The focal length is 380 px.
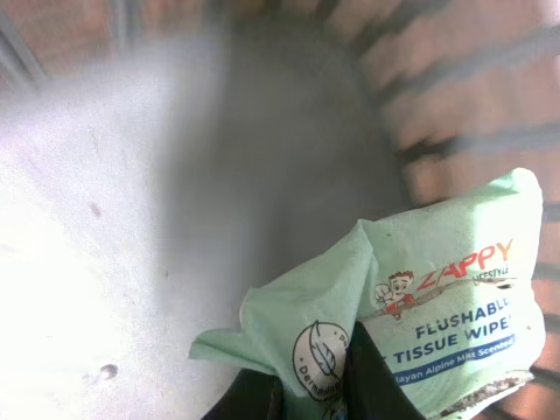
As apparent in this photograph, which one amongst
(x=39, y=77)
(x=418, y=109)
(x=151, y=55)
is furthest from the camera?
(x=418, y=109)

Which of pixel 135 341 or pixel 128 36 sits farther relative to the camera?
pixel 135 341

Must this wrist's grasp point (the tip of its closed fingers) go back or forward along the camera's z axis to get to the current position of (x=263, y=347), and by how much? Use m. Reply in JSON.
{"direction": "back", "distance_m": 0.023}

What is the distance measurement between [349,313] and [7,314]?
0.143 m

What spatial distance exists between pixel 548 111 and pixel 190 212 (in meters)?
0.156

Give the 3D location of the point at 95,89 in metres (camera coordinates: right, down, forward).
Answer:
(-0.074, -0.048, 0.157)

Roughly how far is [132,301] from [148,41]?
4.32 inches

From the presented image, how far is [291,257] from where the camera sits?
199 millimetres

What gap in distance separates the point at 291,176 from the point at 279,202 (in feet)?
0.048

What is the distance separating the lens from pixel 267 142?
0.191 meters

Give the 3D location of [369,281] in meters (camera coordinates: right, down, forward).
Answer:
(0.022, 0.017, 0.090)

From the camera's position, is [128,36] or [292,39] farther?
[292,39]

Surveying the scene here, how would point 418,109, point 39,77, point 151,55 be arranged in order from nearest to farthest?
1. point 39,77
2. point 151,55
3. point 418,109

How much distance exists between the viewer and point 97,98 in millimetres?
159

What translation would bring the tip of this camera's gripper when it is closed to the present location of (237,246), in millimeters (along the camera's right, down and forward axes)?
(-27, -16, 93)

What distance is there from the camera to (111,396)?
16.9cm

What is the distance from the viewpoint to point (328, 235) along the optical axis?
20.7 cm

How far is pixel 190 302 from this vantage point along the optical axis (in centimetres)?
18.0

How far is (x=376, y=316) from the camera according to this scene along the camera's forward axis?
0.291 feet

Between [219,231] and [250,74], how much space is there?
77mm

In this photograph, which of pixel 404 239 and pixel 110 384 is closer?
pixel 404 239

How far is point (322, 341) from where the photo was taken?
0.071 m

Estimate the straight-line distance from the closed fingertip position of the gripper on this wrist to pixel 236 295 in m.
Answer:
0.098

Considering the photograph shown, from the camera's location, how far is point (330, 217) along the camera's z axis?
20.7 cm

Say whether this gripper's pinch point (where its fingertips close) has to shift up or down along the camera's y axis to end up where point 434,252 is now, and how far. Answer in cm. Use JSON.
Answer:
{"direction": "up", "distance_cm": 2.3}

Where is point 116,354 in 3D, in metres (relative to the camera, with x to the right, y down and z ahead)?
(-0.071, 0.063, 0.169)

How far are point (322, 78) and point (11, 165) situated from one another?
0.471 feet
